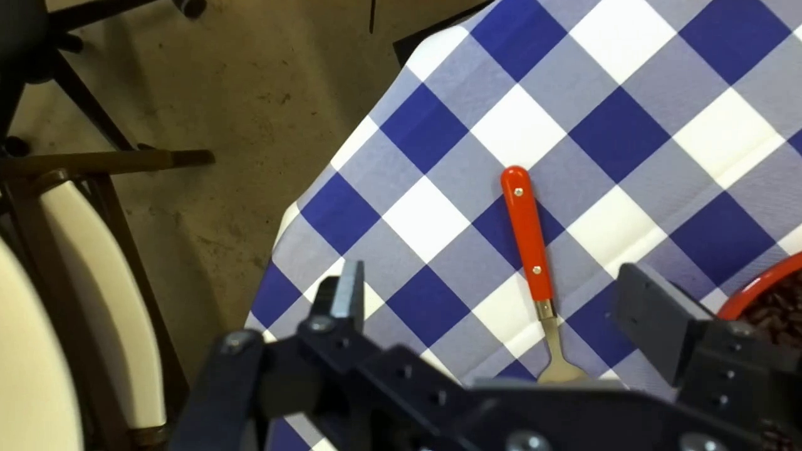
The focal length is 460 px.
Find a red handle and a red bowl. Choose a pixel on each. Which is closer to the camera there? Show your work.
Red handle: at (516, 183), depth ≈ 27.7 cm
Red bowl: at (736, 304), depth ≈ 22.5 cm
Depths: 22.5 < 27.7
Closer: red bowl
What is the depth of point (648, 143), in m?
0.27
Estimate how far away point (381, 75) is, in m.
1.01
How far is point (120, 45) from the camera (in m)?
1.11
